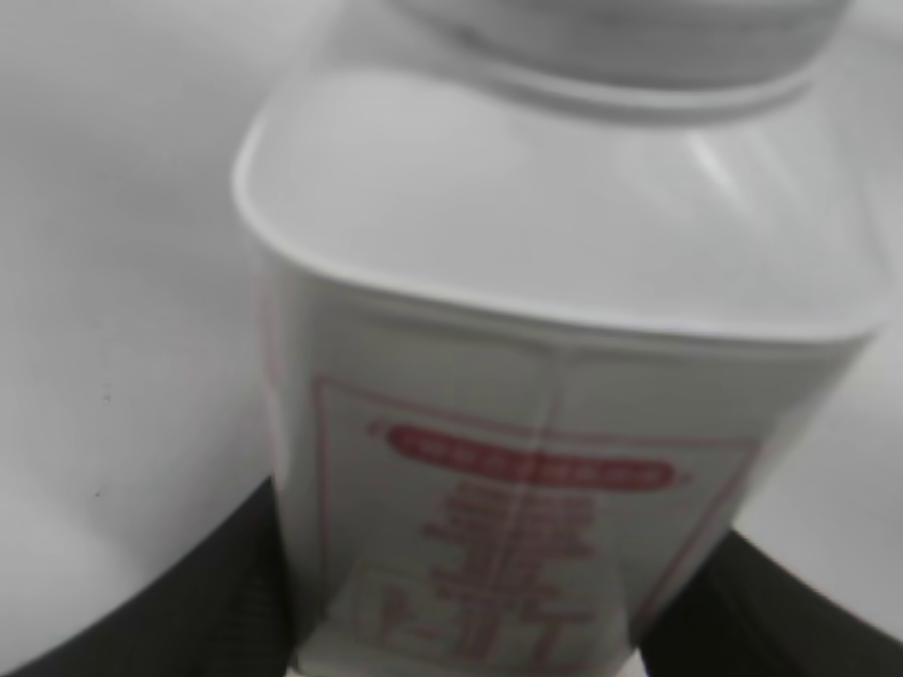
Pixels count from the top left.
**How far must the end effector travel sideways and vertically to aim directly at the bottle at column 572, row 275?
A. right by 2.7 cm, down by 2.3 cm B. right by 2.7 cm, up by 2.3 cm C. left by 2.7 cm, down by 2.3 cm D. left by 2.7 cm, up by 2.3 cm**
B. right by 2.7 cm, up by 2.3 cm

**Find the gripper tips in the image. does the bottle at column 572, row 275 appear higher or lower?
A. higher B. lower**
A. higher

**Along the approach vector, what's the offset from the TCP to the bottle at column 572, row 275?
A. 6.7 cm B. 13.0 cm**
A. 6.7 cm

